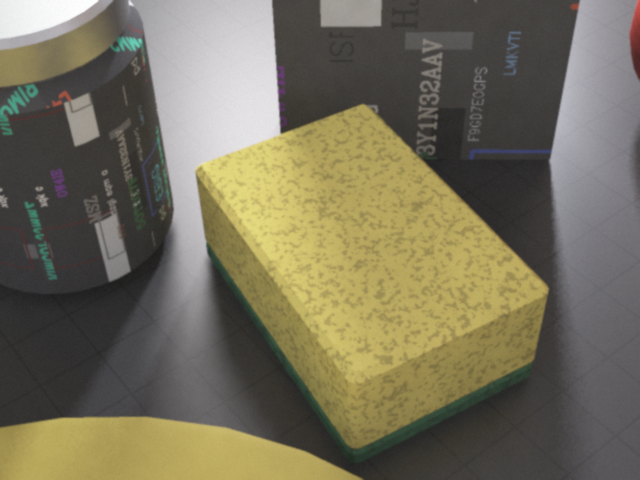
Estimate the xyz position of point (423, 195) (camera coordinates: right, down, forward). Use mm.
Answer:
(30, -13, 289)

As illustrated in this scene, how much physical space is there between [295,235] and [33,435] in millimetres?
88

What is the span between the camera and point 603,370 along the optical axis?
0.291 meters

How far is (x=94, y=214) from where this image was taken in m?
0.292

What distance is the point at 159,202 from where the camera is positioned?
0.315 meters

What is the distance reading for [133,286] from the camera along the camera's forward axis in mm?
319

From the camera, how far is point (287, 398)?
0.287 m

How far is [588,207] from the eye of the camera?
0.340m

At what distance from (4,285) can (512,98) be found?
178 millimetres

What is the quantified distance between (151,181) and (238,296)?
0.045 meters

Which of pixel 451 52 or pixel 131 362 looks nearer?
pixel 131 362

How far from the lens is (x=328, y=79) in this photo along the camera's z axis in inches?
13.20

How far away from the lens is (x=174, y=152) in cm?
36.6

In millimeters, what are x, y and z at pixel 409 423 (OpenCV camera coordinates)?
(25, 50, 272)

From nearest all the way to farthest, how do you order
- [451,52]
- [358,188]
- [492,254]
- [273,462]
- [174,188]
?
[273,462] < [492,254] < [358,188] < [451,52] < [174,188]

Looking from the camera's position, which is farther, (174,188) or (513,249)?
(174,188)

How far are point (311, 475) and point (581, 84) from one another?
213 millimetres

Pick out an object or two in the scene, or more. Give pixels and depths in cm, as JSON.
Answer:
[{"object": "sponge", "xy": [369, 278], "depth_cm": 26.7}]
